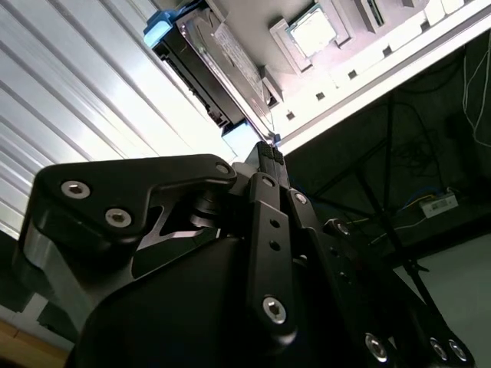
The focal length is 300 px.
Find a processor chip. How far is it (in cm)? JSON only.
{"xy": [312, 32], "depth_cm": 28.8}
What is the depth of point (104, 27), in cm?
30.5
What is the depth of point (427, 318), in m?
0.089
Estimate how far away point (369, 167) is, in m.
1.360
